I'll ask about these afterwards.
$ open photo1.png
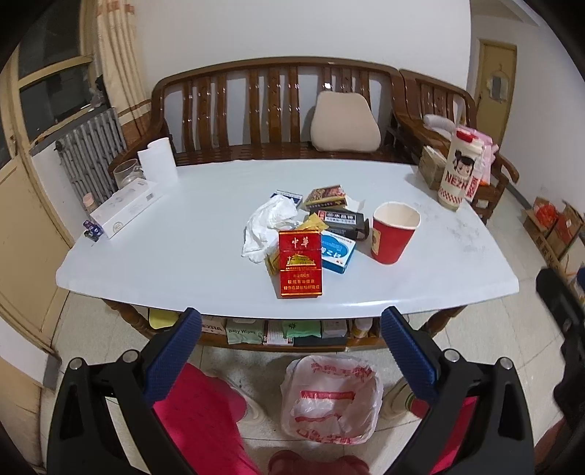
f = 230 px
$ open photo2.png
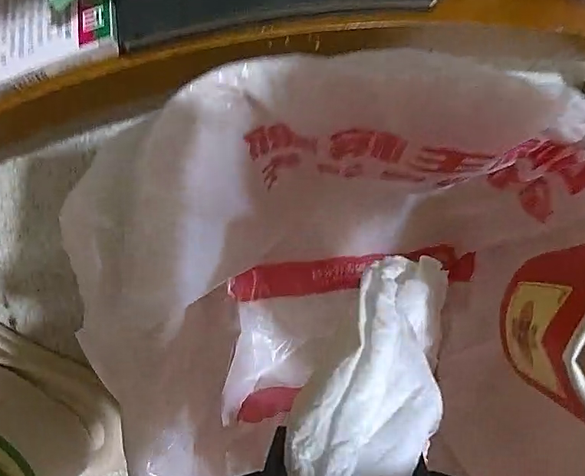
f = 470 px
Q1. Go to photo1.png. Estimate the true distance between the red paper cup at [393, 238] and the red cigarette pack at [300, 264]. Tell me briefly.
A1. Looks like 0.140 meters.

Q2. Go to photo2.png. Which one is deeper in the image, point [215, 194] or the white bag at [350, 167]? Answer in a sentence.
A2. It would be the white bag at [350, 167].

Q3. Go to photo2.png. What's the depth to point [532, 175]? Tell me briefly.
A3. Close to 0.214 meters.

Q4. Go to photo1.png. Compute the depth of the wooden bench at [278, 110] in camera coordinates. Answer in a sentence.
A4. The depth is 1.209 meters.

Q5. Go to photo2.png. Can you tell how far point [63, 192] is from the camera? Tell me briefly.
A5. Maybe 0.367 meters.

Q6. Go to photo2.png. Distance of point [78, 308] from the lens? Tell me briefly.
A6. Roughly 0.365 meters.

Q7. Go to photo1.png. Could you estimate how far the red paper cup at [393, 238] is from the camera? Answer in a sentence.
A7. The depth is 0.298 meters.

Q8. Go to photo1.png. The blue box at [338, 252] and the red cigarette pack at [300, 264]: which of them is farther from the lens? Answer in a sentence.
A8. The blue box sits farther back.

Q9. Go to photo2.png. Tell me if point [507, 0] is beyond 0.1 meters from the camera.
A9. Yes.

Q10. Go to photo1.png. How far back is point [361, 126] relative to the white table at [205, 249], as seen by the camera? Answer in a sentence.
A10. I'd say 0.744 meters.

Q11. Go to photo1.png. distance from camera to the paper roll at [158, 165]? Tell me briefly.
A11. Estimated at 0.497 meters.

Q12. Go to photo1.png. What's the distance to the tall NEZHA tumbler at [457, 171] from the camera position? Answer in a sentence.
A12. It's 0.378 meters away.

